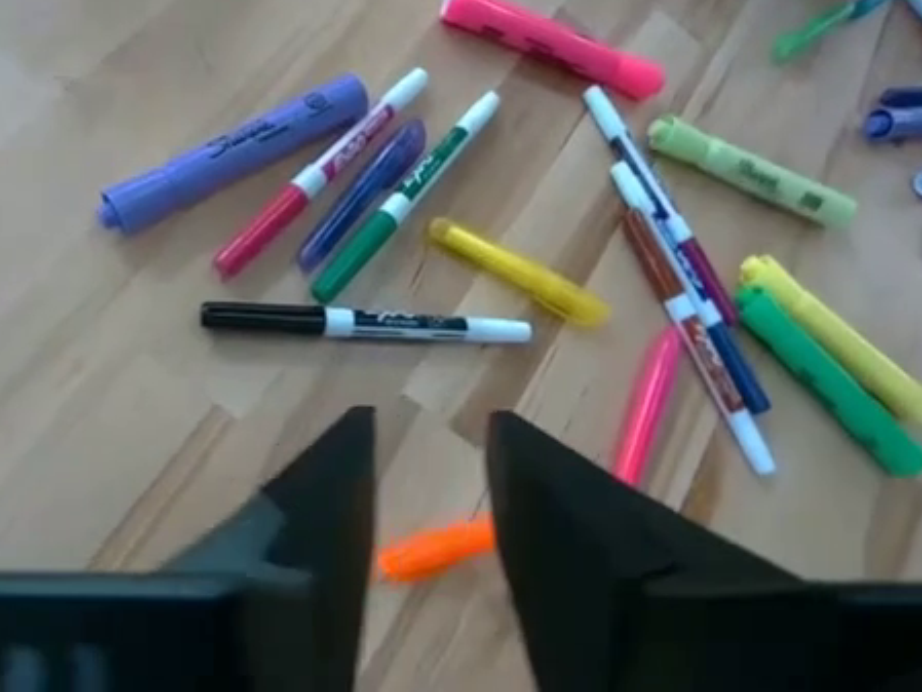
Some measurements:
* **the purple marker at pixel x=325, y=109 side relative to gripper (left/right):** left
* **the pink marker at pixel x=481, y=13 side relative to gripper (left/right):** right
* **jaw tips to the pink marker at pixel x=481, y=13 forward along the gripper's pointing direction (m):** 0.255
* **the purple marker at pixel x=325, y=109 observed depth (m):** 0.278
